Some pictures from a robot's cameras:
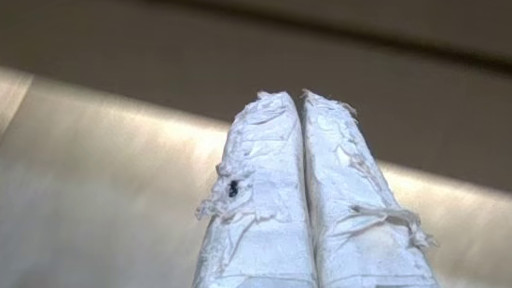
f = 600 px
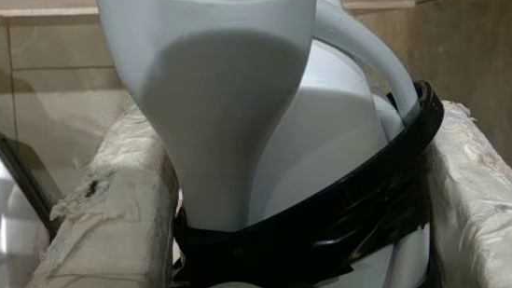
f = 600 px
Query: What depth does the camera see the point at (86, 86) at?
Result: 38.8 inches.
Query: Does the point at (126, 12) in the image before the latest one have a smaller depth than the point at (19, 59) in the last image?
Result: Yes.
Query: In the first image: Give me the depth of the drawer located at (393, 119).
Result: 28.6 inches.
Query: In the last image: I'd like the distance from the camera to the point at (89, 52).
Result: 38.5 inches.
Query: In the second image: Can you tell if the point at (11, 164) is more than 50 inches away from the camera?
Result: No.
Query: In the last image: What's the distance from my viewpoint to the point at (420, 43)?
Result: 29.6 inches.
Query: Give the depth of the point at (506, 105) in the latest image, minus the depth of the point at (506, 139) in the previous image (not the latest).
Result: -5.1 inches.
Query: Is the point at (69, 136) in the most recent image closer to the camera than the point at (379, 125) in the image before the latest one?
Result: No.
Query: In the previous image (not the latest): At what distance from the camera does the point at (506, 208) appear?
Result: 39.8 inches.
